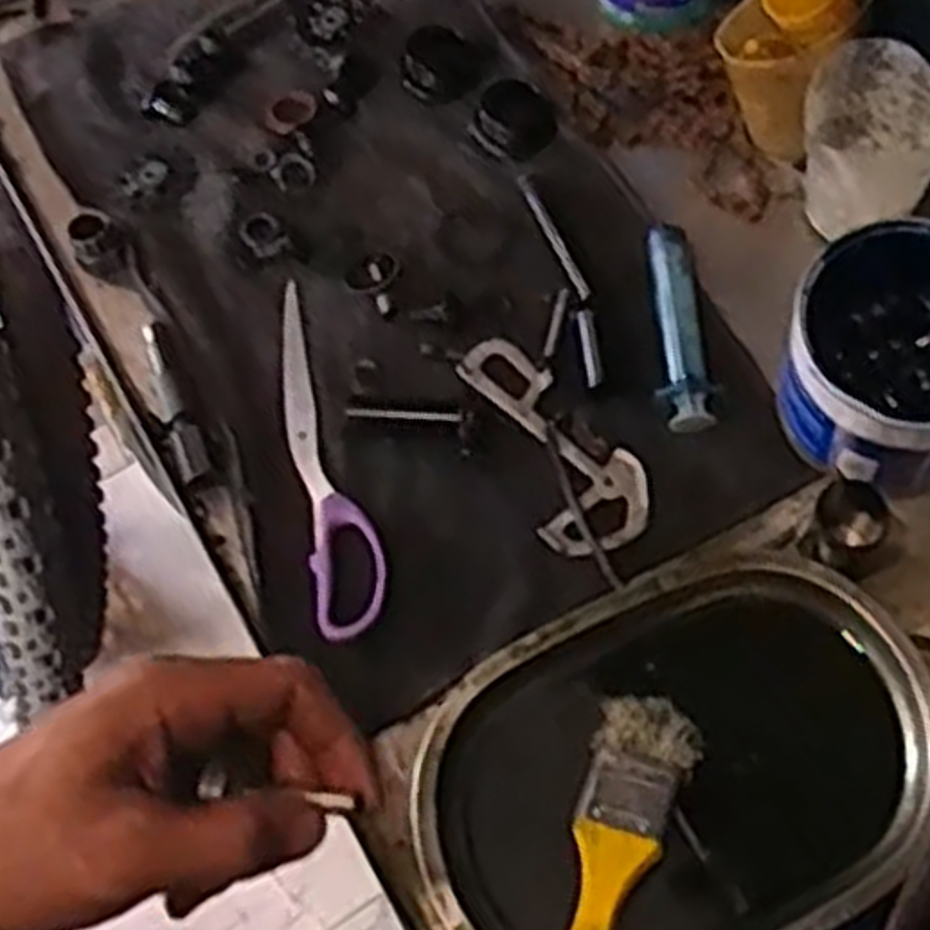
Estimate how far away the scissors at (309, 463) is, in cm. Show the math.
Edge pixels: (297, 282), (354, 641)
Physical size across the view: about 17.8 cm
Size in the image = sqrt((354 - 297)^2 + (641 - 282)^2) = 363 px
Focal length: about 1280 px
Depth = focal length * physical size / size in the image = 1280 * 17.8 / 363 = 62.8 cm
